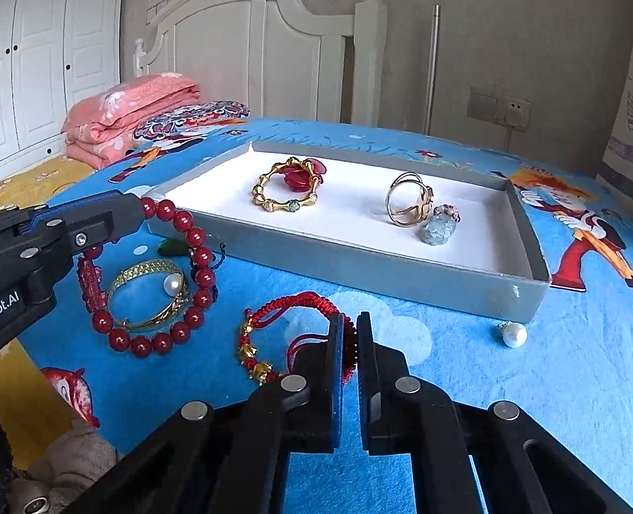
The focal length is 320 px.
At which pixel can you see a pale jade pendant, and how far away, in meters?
(440, 230), 0.215 meters

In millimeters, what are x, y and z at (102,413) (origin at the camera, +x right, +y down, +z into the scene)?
(-105, 75, 112)

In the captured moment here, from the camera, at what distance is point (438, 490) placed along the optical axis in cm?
4.0

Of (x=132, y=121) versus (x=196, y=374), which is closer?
(x=196, y=374)

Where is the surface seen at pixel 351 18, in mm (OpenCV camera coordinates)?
(83, -682, 708)

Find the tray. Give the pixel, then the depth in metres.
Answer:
[346, 260], 0.175 metres

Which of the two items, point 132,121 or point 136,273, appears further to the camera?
point 132,121

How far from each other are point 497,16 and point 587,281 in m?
0.769

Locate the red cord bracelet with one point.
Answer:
[290, 303]

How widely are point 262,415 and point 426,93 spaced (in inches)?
35.72

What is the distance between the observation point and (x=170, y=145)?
18.44 inches

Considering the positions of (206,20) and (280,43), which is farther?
(206,20)

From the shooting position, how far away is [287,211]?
264 millimetres

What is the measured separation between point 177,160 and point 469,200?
0.382 metres

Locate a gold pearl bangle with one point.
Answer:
(142, 271)

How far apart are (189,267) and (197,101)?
4.224 ft

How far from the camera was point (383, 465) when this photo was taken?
10.1cm

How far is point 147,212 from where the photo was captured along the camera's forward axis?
0.460ft

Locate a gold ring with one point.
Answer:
(404, 199)

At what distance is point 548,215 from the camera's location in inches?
10.70

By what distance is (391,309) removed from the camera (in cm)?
17.2

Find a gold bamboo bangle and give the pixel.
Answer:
(270, 202)

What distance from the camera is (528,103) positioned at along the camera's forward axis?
608mm
